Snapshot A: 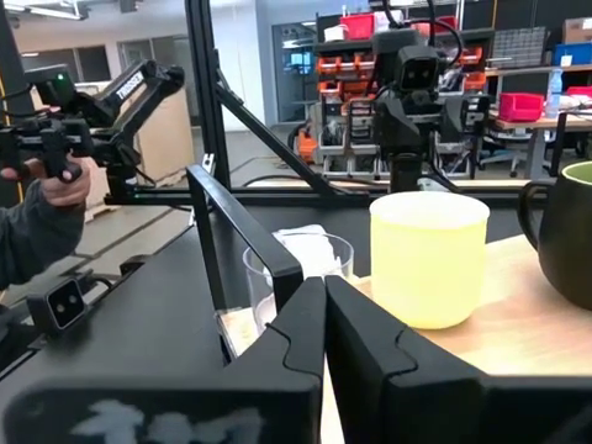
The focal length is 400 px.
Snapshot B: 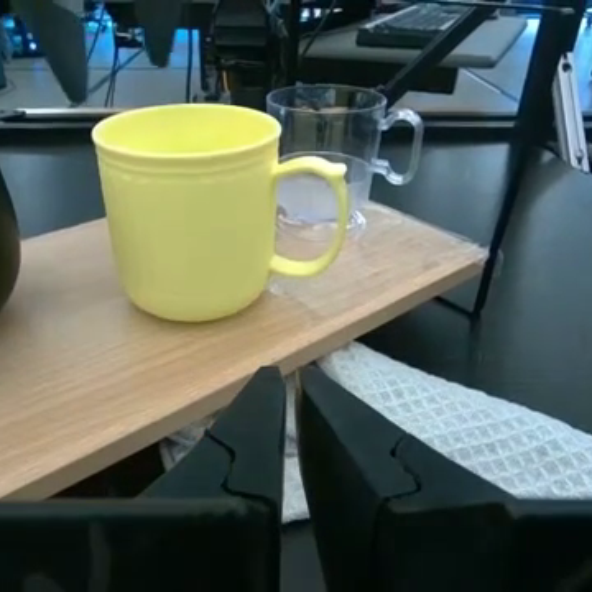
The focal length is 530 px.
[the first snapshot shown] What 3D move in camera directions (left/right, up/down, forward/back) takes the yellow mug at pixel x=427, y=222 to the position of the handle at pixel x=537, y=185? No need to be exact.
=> 13cm right, then 3cm up, then 7cm forward
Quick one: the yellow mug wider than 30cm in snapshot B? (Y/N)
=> N
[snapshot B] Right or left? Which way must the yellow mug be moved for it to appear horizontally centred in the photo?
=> right
